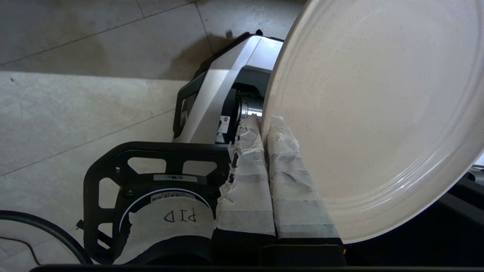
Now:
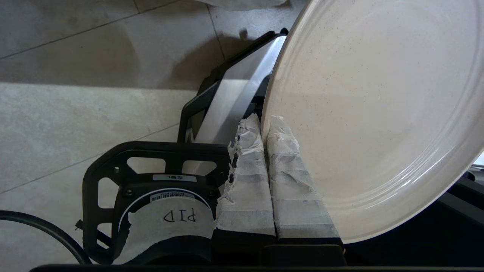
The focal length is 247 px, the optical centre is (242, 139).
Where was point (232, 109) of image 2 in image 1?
[216, 93]
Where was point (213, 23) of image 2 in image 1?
[204, 25]
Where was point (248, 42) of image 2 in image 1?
[231, 41]
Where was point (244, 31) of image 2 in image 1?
[229, 32]
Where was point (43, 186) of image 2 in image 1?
[64, 159]
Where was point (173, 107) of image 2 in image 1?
[171, 94]
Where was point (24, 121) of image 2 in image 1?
[52, 104]
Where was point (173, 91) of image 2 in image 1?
[172, 81]
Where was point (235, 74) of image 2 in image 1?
[218, 66]
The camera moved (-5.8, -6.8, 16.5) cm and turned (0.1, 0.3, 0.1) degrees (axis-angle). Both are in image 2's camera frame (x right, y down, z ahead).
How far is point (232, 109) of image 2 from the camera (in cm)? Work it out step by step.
In image 1: (216, 93)
Lens distortion: small
Without the rotation = (216, 93) rotated by (-0.1, -0.3, -0.1) degrees = (215, 93)
Shift in x = 215 - 232 = -17 px
Pixels from centre = 215 - 242 = -27 px
Depth = (focal length · move right - pixels from centre · move ahead) / shift = (247 · (-5.8) - (-27) · 16.5) / (-17) = (-1432.6 - (-445.5)) / (-17) = -987.1 / (-17) = 58.1 cm
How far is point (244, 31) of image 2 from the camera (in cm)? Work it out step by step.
In image 1: (229, 32)
Lens distortion: small
Without the rotation = (229, 32) rotated by (-0.1, -0.3, -0.1) degrees = (228, 33)
Shift in x = 228 - 244 = -16 px
Pixels from centre = 228 - 242 = -14 px
Depth = (focal length · move right - pixels from centre · move ahead) / shift = (247 · (-5.8) - (-14) · 16.5) / (-16) = (-1432.6 - (-231)) / (-16) = -1201.6 / (-16) = 75.1 cm
